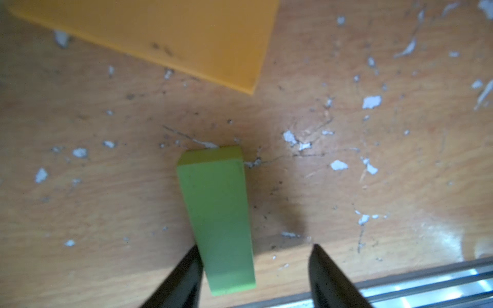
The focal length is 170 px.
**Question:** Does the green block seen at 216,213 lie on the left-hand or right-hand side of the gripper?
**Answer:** left

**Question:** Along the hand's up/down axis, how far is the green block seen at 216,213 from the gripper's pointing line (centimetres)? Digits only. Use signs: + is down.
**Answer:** -3.6

